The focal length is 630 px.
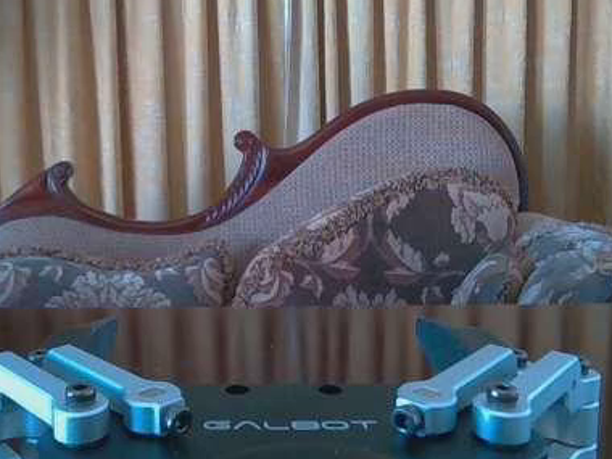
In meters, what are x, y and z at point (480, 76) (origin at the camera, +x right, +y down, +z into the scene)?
(0.658, -0.583, 2.431)

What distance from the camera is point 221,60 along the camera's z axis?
7.594 feet

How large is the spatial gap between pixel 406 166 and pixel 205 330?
49.40 inches

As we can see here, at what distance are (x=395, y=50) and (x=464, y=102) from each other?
62.6 centimetres

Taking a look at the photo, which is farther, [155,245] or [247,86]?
[247,86]

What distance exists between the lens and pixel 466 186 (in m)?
1.630

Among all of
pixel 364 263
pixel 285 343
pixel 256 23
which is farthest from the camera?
pixel 256 23

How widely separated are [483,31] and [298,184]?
3.520 ft

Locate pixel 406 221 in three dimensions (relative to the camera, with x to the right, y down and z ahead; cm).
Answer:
(24.8, -2.3, 161.4)

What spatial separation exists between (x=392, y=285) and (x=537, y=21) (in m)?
1.367

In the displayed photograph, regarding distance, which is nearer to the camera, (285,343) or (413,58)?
(285,343)

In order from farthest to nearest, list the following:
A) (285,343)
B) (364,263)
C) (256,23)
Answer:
(256,23), (364,263), (285,343)

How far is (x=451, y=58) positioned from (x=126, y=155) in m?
1.287

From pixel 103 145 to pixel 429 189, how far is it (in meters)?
1.321

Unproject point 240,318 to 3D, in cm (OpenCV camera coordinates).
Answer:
(-6.9, 9.2, 66.5)

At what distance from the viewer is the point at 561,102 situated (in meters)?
2.437

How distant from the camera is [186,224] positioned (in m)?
1.868

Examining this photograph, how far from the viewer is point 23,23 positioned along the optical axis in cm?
225.3

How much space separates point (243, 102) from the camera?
91.09 inches

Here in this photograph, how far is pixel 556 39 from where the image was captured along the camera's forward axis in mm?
2398

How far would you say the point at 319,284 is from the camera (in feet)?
5.225

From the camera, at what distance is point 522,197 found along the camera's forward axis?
6.226 ft

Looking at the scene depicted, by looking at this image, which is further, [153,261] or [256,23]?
[256,23]
